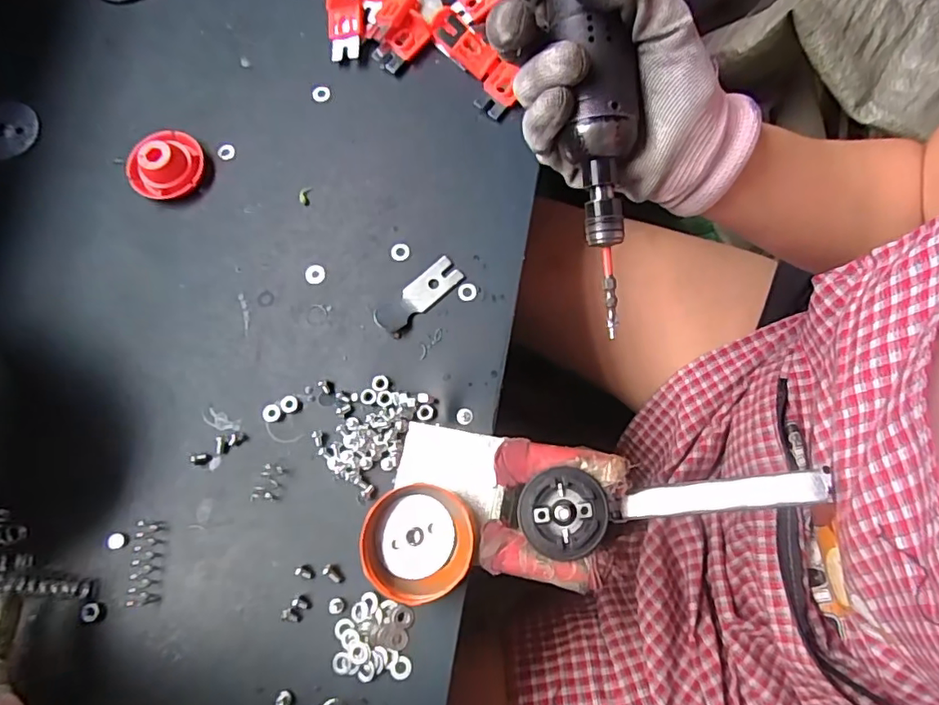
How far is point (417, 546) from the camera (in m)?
0.309
